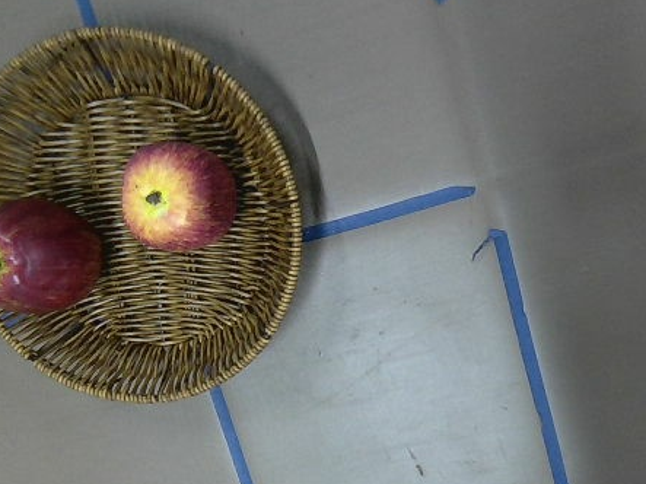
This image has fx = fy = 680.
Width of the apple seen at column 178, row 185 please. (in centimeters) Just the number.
6.8
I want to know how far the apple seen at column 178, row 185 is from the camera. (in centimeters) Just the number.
41.6
